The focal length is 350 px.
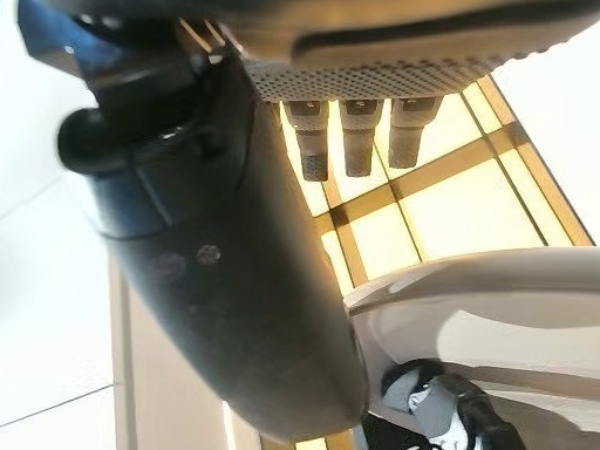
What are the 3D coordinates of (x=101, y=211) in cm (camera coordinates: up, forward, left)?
(0.2, 5.7, 3.0)

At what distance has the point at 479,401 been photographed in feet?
0.435

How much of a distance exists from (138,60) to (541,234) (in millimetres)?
861

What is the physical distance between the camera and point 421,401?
5.74 inches

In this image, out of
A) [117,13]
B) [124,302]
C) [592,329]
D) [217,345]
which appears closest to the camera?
[117,13]

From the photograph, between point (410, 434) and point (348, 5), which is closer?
point (348, 5)

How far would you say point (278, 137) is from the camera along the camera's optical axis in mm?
63

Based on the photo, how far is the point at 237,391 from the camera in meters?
0.078

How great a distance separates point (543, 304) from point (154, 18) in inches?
5.75

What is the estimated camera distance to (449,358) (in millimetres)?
155

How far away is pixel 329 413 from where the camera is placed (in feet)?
0.282

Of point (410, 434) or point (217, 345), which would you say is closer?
point (217, 345)

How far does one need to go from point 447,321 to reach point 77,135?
138 mm

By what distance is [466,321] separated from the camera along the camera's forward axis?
5.53 inches

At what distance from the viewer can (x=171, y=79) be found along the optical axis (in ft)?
0.165

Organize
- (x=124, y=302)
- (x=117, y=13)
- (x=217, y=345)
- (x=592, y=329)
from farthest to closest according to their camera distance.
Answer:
(x=124, y=302) → (x=592, y=329) → (x=217, y=345) → (x=117, y=13)

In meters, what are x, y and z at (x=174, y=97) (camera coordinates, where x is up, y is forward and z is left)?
(0.018, 0.051, 0.017)

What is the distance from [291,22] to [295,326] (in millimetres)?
53

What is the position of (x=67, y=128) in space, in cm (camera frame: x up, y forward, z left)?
(1.4, 5.7, 3.5)

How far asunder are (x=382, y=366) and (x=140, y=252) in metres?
0.135

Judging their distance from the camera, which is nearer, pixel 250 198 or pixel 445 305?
pixel 250 198

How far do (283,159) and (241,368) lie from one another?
44 mm

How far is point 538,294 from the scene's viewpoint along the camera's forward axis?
124 mm
